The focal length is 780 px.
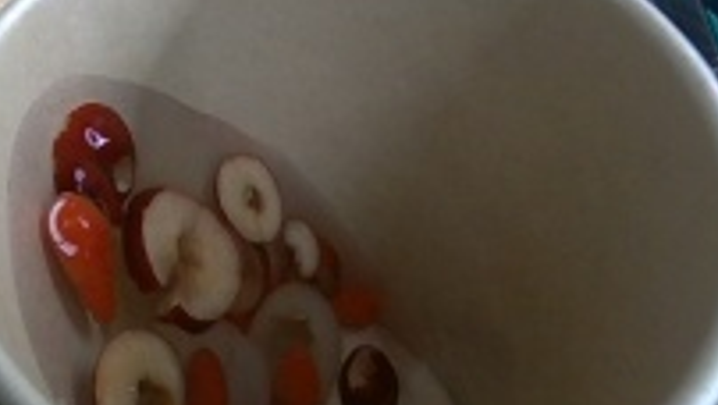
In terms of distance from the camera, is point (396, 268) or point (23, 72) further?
point (396, 268)

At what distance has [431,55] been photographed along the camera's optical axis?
0.110m

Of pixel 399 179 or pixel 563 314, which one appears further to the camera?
pixel 399 179

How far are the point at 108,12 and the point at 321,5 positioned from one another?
31mm

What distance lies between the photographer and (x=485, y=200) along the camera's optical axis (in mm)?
118

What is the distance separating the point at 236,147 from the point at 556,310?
0.184 ft

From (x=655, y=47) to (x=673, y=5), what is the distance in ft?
5.849

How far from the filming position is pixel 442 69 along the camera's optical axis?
11.0 cm

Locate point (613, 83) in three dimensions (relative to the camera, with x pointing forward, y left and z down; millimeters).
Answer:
(90, -27, -13)

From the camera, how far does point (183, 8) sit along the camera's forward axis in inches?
3.91

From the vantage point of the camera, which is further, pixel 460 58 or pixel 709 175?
pixel 460 58

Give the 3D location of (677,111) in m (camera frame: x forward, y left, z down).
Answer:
(0.082, -0.031, -0.009)

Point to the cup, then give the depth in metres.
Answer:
[517,111], 0.103 metres

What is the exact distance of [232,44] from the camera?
11.1 centimetres

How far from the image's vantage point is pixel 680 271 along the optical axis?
79mm

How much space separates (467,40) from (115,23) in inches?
1.78

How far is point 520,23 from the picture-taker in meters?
0.097

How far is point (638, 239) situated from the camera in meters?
0.088
